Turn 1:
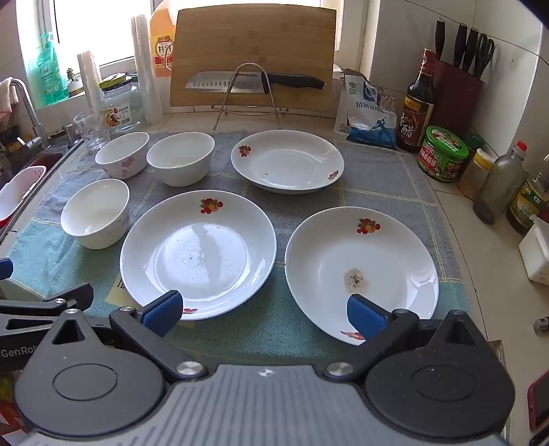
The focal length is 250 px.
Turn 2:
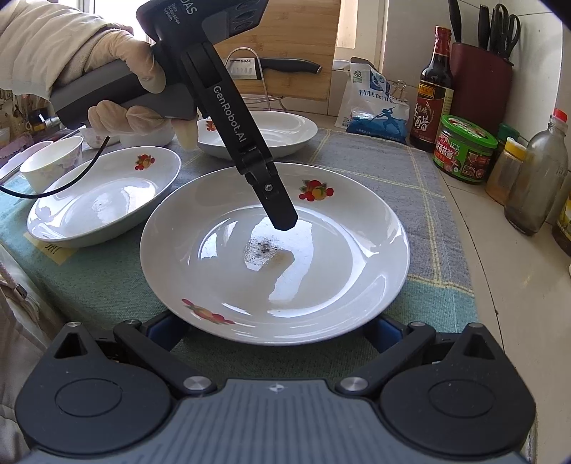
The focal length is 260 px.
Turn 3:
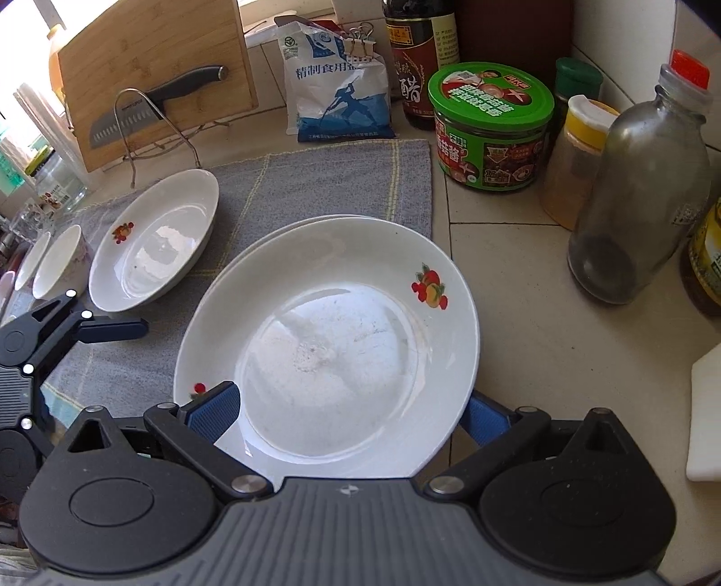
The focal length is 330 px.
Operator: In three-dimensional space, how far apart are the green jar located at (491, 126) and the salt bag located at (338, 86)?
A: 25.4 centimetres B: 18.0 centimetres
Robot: B
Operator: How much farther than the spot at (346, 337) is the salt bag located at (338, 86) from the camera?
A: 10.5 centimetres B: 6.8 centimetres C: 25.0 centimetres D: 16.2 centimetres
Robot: A
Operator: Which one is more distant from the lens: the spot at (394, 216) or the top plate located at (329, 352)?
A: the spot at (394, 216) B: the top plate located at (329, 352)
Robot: A
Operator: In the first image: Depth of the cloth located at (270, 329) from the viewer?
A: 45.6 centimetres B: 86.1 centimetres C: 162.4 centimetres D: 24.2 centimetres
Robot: D
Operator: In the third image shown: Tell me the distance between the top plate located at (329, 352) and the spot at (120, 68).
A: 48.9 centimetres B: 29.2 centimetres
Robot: A
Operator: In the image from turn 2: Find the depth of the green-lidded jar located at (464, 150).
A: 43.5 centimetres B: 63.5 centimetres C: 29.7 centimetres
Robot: C
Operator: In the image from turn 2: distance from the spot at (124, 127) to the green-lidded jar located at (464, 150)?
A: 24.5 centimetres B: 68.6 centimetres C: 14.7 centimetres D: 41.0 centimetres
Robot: D
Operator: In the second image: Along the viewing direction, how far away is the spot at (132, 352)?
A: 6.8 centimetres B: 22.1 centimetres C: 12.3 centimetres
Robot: A
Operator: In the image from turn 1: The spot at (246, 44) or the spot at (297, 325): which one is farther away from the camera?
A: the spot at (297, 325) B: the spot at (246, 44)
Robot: B
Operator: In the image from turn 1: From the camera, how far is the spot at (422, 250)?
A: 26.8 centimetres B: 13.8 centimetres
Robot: A
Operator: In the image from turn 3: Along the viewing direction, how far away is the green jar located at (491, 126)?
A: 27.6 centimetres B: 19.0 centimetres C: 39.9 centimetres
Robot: B
